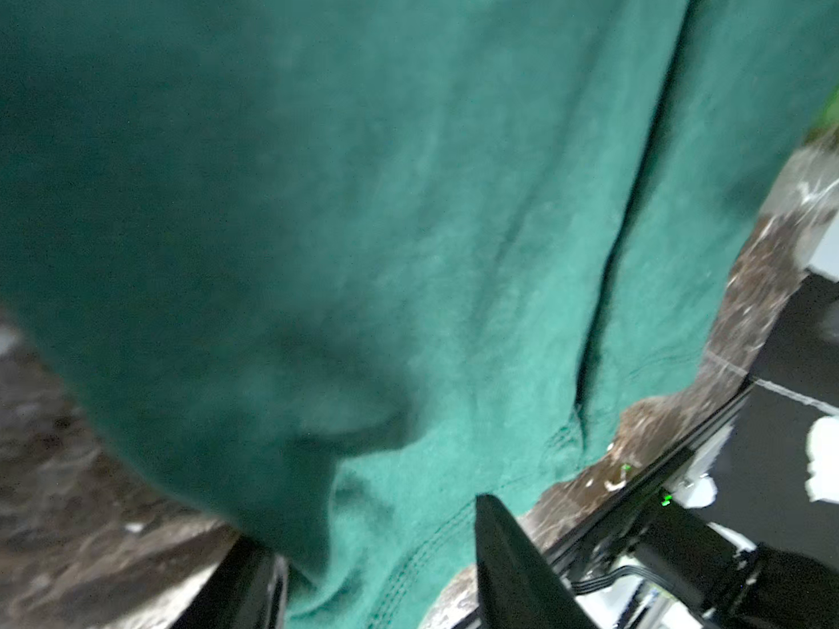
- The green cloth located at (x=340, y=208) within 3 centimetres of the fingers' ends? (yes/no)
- no
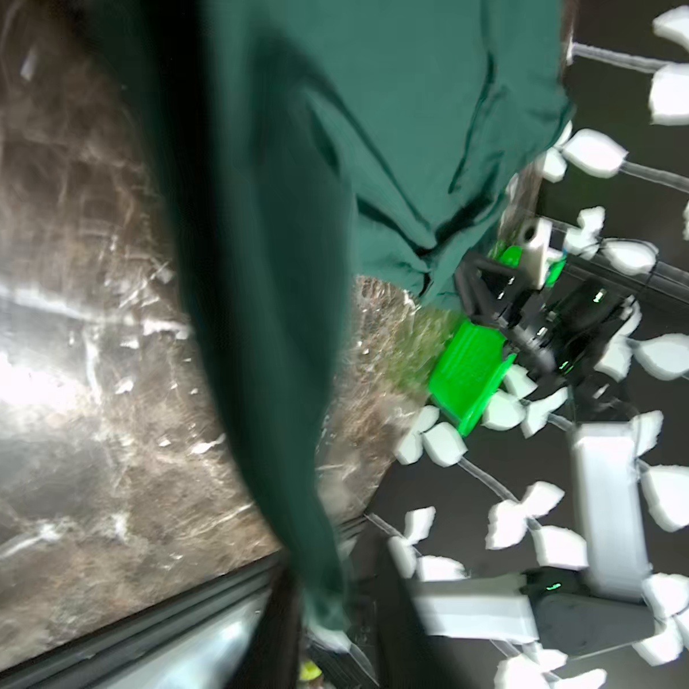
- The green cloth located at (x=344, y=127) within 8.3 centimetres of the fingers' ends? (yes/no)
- no
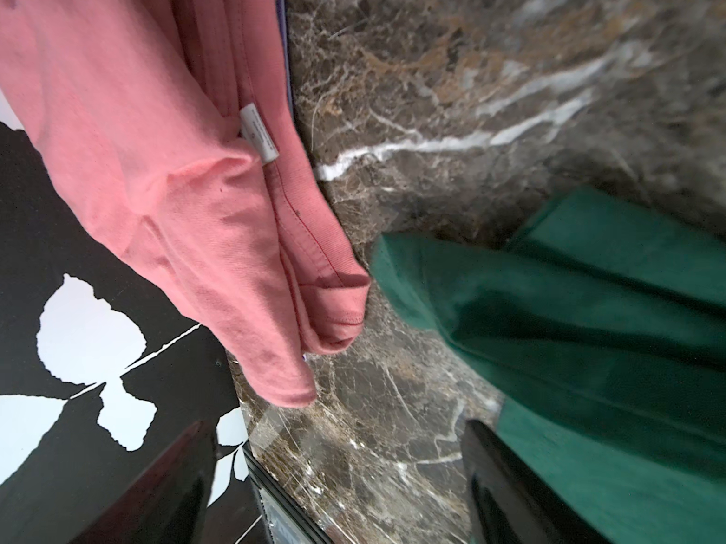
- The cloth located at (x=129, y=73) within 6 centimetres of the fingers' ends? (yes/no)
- no
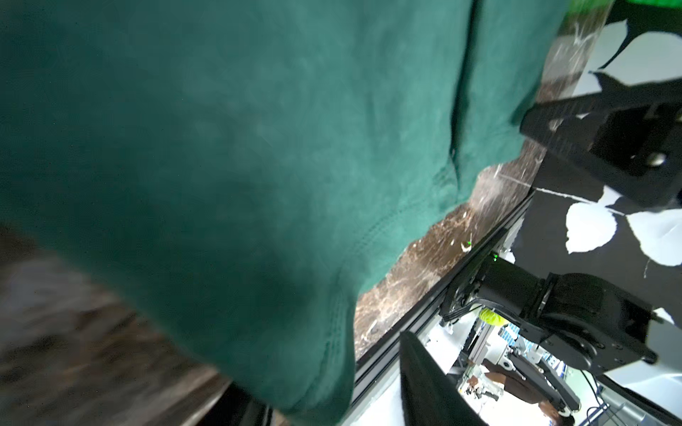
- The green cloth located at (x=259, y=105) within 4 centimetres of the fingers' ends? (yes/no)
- no
